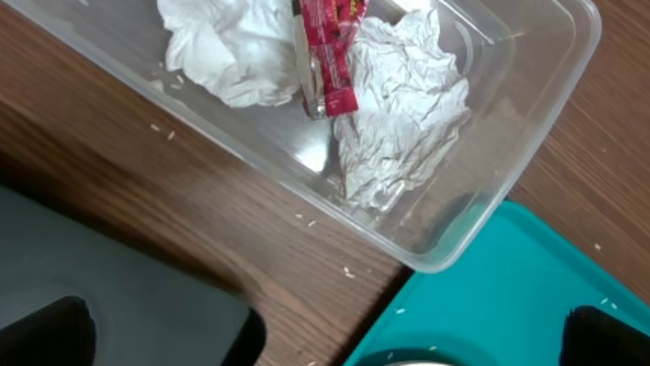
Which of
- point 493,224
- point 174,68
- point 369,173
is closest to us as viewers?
point 174,68

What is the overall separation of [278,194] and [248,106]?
0.224ft

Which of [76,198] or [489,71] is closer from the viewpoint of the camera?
[76,198]

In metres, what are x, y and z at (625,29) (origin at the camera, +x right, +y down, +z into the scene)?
(0.252, -0.129, 0.399)

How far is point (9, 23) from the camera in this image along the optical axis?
315mm

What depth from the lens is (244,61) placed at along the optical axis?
31.8 cm

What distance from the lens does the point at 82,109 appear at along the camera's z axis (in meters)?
0.331

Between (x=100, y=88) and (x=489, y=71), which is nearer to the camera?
(x=100, y=88)

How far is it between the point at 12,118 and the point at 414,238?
276mm

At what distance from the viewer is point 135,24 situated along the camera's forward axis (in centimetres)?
32.6

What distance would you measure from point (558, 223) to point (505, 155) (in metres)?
0.164

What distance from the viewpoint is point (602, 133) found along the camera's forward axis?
41.0 cm

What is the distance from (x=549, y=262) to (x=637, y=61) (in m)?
0.186

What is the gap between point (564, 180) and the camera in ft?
1.343

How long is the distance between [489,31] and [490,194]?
0.153 m

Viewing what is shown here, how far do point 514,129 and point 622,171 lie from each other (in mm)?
187

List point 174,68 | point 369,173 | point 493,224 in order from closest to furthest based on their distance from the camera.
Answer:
point 174,68 < point 369,173 < point 493,224

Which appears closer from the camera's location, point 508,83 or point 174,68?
point 174,68

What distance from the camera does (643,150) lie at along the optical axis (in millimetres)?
420

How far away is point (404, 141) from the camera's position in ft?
1.163

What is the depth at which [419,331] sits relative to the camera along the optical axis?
0.401 meters

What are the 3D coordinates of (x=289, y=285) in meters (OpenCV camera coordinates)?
(-0.027, 0.077, 0.378)

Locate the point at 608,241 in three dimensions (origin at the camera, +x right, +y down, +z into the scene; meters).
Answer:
(0.247, 0.050, 0.426)
